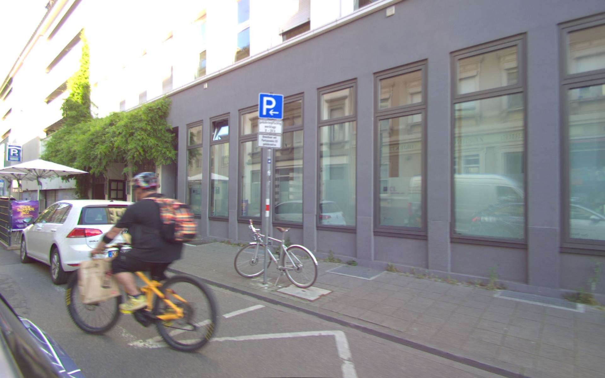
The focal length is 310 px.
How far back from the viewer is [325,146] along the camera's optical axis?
7.55 meters

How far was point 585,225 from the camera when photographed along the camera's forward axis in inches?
177

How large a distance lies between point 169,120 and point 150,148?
50.4 inches

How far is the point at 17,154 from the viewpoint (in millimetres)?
30098

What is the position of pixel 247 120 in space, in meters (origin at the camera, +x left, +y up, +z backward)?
(1.52, 1.95, -9.42)

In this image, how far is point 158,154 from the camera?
1163 centimetres

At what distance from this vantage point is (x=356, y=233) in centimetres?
660

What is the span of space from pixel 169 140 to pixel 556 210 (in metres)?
11.5

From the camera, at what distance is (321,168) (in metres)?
7.22

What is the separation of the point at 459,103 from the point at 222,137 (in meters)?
7.47

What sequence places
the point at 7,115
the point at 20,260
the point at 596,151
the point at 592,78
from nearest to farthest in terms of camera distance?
the point at 592,78, the point at 596,151, the point at 20,260, the point at 7,115

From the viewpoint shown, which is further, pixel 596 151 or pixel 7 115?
pixel 7 115

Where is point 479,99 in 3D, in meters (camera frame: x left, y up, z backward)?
(-3.03, 1.44, -5.24)

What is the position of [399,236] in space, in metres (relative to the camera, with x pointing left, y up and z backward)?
(-1.93, -0.89, -5.94)

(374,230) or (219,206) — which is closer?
(219,206)

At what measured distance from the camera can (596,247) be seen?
4.16m

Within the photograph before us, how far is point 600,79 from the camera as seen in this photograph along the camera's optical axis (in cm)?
419

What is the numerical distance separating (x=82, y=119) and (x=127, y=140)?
8741 mm

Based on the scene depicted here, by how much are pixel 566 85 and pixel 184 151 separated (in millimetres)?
10148

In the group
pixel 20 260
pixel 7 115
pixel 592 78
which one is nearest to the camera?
pixel 592 78

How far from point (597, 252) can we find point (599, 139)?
1575 mm

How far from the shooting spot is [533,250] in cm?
461

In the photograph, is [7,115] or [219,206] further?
[7,115]
